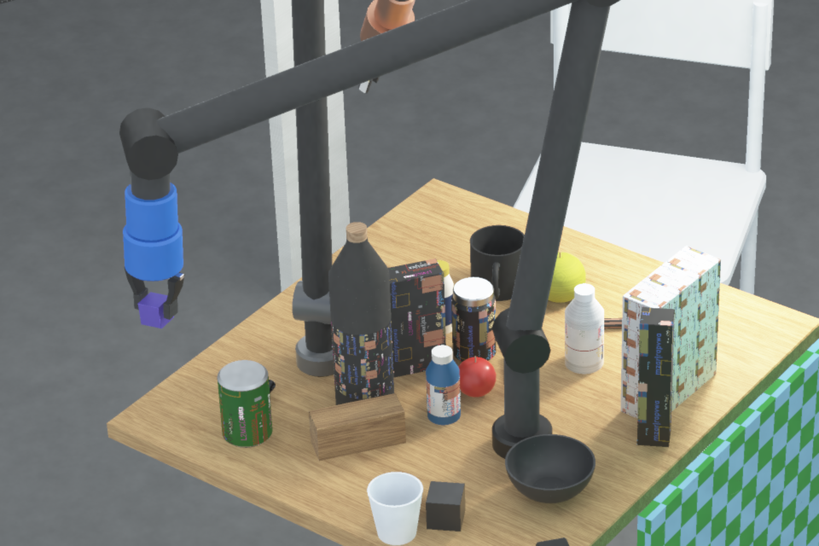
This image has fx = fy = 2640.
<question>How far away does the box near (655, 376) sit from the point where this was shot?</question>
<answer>3.75 m</answer>
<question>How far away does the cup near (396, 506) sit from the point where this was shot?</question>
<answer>3.60 m</answer>
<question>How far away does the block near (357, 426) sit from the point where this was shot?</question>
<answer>3.80 m</answer>
